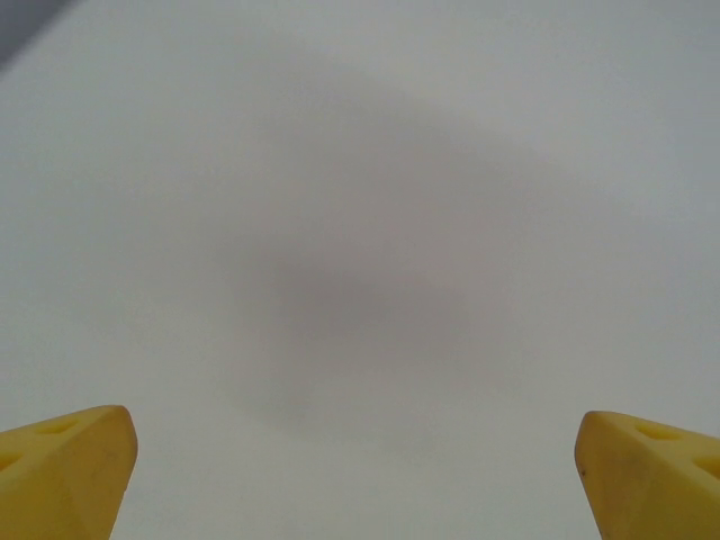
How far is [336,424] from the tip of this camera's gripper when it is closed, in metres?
0.125

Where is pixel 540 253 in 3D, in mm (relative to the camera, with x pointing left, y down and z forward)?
(-108, -10, 257)

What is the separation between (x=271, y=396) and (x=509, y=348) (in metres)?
0.126

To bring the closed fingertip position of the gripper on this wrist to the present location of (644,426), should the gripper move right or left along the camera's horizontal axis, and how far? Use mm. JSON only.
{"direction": "right", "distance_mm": 53}

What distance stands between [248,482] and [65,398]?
0.302 feet

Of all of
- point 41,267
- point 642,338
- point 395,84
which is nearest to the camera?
point 41,267

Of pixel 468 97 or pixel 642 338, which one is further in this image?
pixel 468 97

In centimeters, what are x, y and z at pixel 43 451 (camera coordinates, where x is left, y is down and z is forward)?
(5.1, 2.9, 7.1)

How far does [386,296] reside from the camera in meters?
0.236

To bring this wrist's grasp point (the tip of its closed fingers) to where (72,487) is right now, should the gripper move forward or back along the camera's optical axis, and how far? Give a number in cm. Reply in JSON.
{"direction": "back", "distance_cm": 1.8}

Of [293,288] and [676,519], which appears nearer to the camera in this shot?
[676,519]

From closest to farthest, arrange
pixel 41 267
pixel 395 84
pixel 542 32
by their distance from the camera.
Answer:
pixel 41 267, pixel 395 84, pixel 542 32

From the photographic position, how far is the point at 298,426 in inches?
8.21

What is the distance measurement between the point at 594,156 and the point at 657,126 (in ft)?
0.201

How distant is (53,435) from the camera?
7.7cm

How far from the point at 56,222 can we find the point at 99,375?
0.281ft

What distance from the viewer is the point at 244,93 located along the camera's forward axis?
27.0 centimetres

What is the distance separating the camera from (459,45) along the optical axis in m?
0.306

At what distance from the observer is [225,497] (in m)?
0.195

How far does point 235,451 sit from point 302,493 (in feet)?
0.117

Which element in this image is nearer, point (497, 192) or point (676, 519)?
point (676, 519)

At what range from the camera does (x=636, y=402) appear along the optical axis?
233mm

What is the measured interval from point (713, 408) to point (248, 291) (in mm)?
258

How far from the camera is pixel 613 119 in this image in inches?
11.81

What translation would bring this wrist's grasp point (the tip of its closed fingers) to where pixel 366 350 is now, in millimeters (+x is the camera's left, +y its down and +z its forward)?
(-3, 6, 132)

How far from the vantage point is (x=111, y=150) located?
0.808 ft

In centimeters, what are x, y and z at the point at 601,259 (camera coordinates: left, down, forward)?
(-14.6, -0.6, 26.1)
